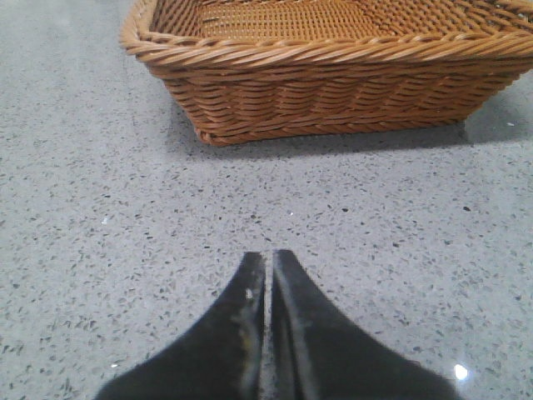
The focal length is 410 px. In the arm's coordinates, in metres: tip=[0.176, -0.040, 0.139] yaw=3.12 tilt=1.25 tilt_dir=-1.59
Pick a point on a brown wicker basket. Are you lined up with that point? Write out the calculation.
Brown wicker basket: at (256, 70)
Spot straight below the gripper: (260, 364)
Error right in the image ≈ -0.006 m
Error up in the image ≈ 0.115 m
Image right, in the arm's axes = (cos(yaw), sin(yaw)) = (cos(3.12), sin(3.12)) = (-1.000, 0.022)
Image up, in the arm's axes = (-sin(yaw), cos(yaw)) = (-0.022, -1.000)
Move = error right × image right + error up × image up = -0.006 × (-1.000, 0.022) + 0.115 × (-0.022, -1.000) = (0.003, -0.115) m
New position = tip + move = (0.176, -0.040) + (0.003, -0.115) = (0.179, -0.155) m
Distance to move = √(0.003² + (-0.115)²) = 0.115 m
Lined up (within 0.02 m)? 0.115 ≥ 0.02, so no
